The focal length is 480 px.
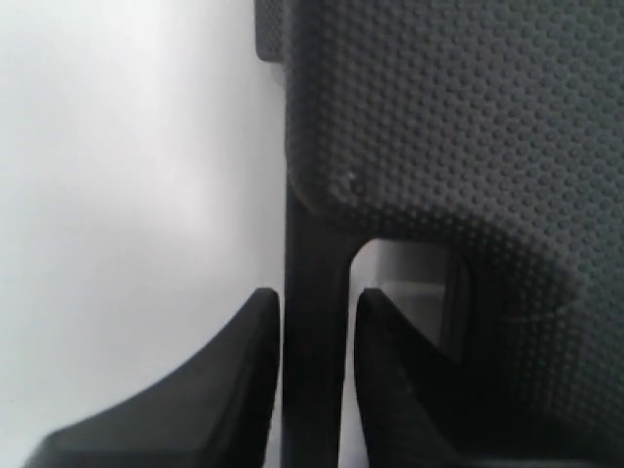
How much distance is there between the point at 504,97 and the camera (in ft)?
0.217

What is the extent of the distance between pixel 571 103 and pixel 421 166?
21 mm

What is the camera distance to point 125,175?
13.4cm

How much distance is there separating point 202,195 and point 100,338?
0.058m

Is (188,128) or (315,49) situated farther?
(188,128)

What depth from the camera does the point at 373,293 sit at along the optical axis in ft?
0.369

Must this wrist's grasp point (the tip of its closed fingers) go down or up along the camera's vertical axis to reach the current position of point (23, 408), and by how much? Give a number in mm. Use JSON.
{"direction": "down", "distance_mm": 30}

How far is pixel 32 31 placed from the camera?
124 millimetres

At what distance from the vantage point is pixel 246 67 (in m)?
0.124

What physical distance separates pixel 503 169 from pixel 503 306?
2.4 cm

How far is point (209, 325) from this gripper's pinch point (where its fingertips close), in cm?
4.2

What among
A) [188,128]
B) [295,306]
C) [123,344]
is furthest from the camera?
[123,344]

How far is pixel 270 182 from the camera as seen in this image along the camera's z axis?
0.133m

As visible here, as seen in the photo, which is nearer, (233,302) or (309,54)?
(309,54)

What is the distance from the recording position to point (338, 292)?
100 millimetres

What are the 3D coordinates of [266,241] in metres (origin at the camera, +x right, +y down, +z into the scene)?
(-0.013, 0.008, 0.138)

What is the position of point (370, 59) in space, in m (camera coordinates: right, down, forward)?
(0.008, -0.021, 0.067)

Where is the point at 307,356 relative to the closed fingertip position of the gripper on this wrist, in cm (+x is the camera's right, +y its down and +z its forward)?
(-0.2, -0.3, -1.6)

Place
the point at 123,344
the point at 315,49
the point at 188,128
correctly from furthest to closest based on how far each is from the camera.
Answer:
the point at 123,344 > the point at 188,128 > the point at 315,49

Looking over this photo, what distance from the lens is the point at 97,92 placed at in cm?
12.8

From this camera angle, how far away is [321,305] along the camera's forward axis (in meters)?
0.101

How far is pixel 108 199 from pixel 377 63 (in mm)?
98

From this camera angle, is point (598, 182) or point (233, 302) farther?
point (233, 302)

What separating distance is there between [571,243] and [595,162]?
0.041 feet

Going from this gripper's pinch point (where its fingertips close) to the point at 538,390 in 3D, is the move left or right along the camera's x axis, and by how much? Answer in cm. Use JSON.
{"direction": "right", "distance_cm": 3.6}

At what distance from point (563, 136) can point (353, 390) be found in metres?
0.111

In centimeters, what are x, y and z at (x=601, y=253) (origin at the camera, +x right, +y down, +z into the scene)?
(4.3, 0.6, 7.3)
